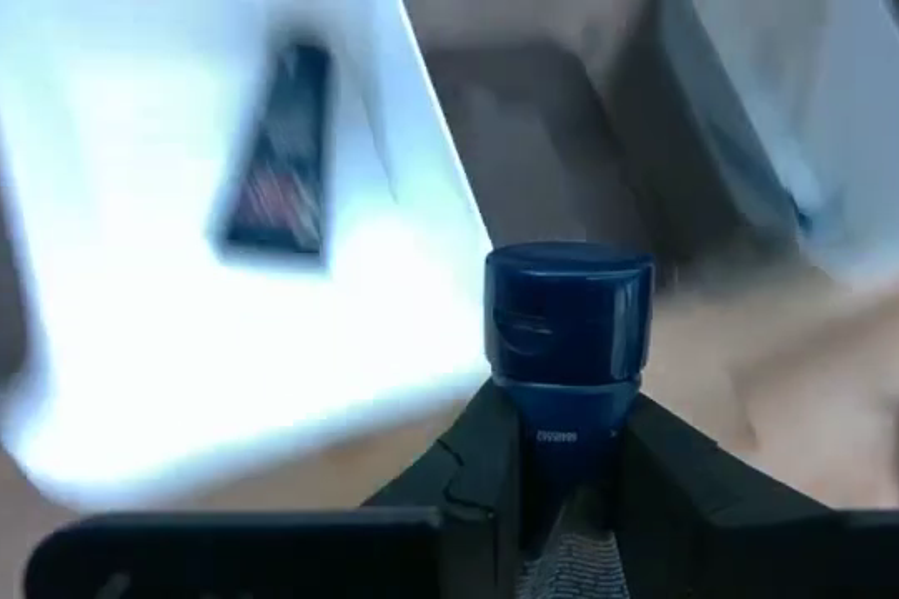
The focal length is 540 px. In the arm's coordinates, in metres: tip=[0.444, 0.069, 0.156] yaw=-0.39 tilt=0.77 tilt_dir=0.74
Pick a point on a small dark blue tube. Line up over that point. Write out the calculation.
Small dark blue tube: at (566, 316)
Going straight down, the gripper lands at: (560, 397)
Gap right in the picture ~ -0.014 m
Gap up in the picture ~ 0.006 m
Picture right, in the arm's axes = (cos(yaw), sin(yaw)) = (cos(-0.39), sin(-0.39)) = (0.925, -0.380)
Picture up, in the arm's axes = (-sin(yaw), cos(yaw)) = (0.380, 0.925)
Move = gap right * picture right + gap up * picture up = -0.014 * (0.925, -0.380) + 0.006 * (0.380, 0.925) = (-0.011, 0.011) m
Target = tip + move = (0.444, 0.069) + (-0.011, 0.011) = (0.433, 0.080) m
Distance to move = sqrt((-0.011)**2 + 0.011**2) = 0.016 m
Lined up already (within 0.02 m)? 0.016 < 0.02, so yes
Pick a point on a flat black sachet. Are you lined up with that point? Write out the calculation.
Flat black sachet: at (282, 150)
Going straight down, the gripper lands at: (560, 397)
Gap right in the picture ~ -0.067 m
Gap up in the picture ~ 0.122 m
Picture right, in the arm's axes = (cos(yaw), sin(yaw)) = (cos(-0.39), sin(-0.39)) = (0.925, -0.380)
Picture up, in the arm's axes = (-sin(yaw), cos(yaw)) = (0.380, 0.925)
Move = gap right * picture right + gap up * picture up = -0.067 * (0.925, -0.380) + 0.122 * (0.380, 0.925) = (-0.016, 0.138) m
Target = tip + move = (0.444, 0.069) + (-0.016, 0.138) = (0.428, 0.207) m
Distance to move = sqrt((-0.016)**2 + 0.138**2) = 0.139 m
Lined up (within 0.02 m)? 0.139 >= 0.02, so no
